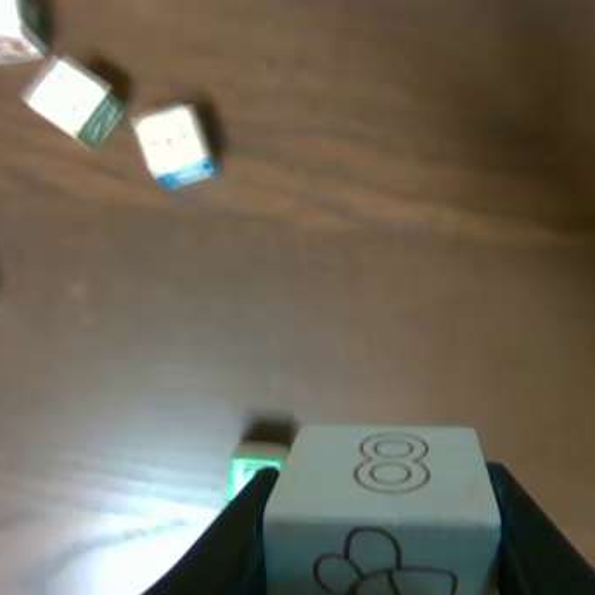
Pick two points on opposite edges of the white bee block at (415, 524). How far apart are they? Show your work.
Real size ≈ 3.1 cm
Opposite edges: (263, 524), (500, 524)
Size in pixels = 500 - 263 = 237 px
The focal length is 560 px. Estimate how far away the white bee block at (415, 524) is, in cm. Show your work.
Depth = focal length * real size / size in pixels = 560 * 3.1 / 237 = 7.3 cm
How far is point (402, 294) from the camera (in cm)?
33.3
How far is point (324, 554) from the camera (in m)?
0.07
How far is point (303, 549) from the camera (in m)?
0.07
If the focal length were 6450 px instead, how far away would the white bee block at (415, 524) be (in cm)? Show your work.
Depth = focal length * real size / size in pixels = 6450 * 3.1 / 237 = 84.4 cm
